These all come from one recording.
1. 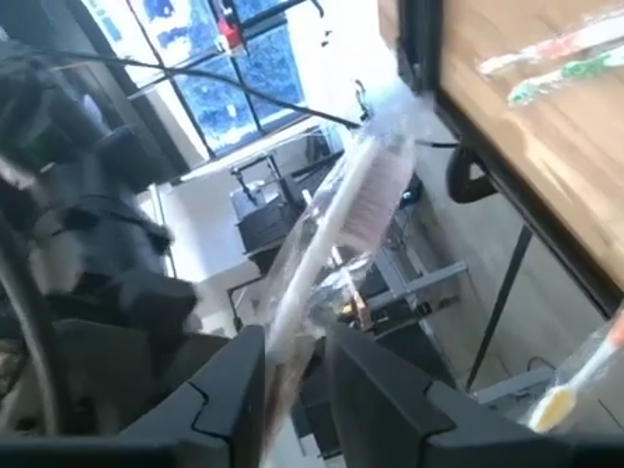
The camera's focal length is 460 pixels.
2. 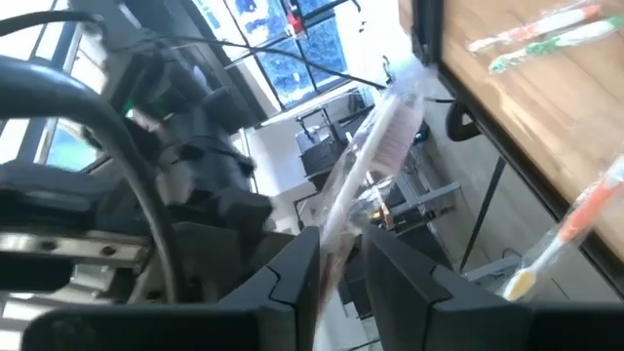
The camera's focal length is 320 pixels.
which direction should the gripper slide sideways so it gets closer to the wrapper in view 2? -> right
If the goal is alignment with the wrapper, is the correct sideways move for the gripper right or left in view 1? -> right
